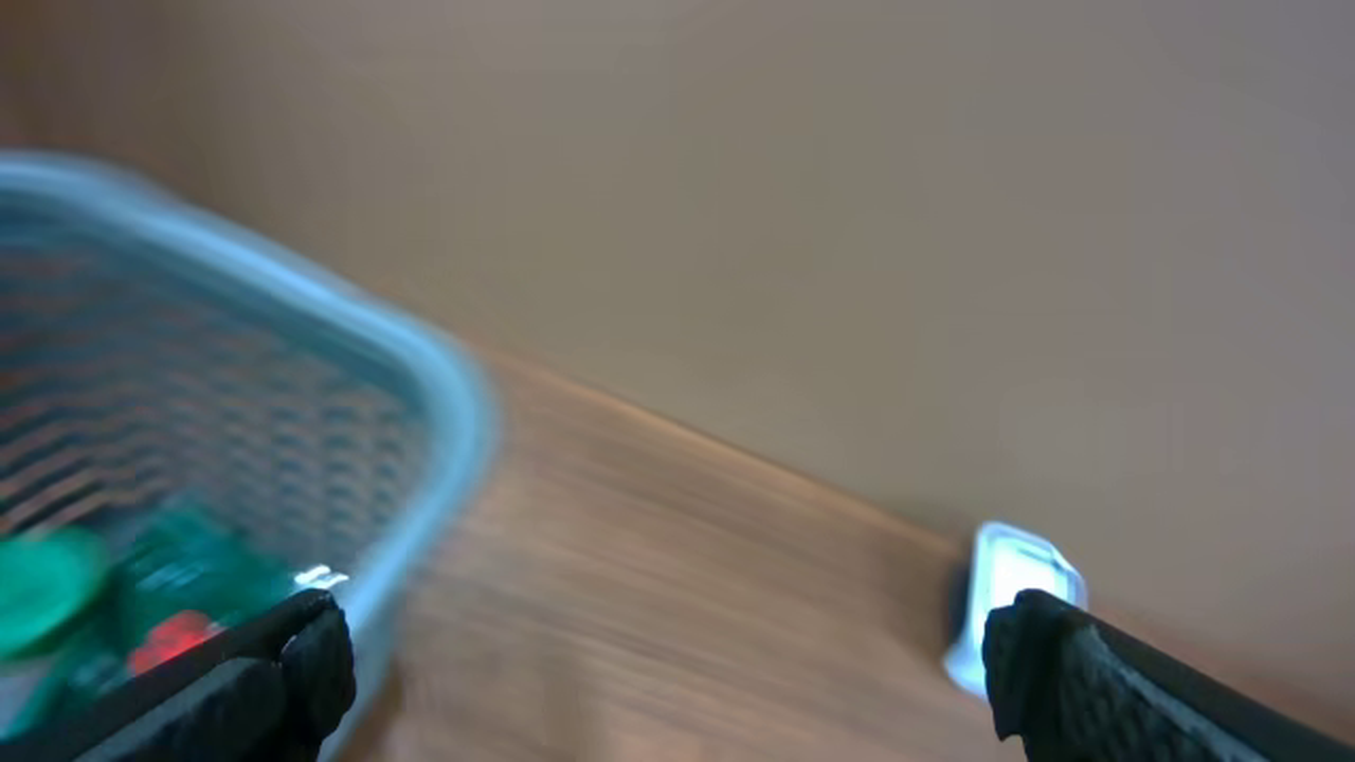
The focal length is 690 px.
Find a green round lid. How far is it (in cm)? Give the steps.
Position in the image: (53, 568)
Endpoints: (53, 532), (53, 648)
Apparent span = 648 - 532 = 116 px
Real span: about 6.0 cm
Distance = focal length * real span / apparent span = 690 * 6.0 / 116 = 35.7 cm
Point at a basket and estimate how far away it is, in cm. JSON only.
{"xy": [214, 379], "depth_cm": 38.0}
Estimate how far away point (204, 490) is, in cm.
45.8
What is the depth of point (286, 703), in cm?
8.2
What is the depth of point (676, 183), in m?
0.54
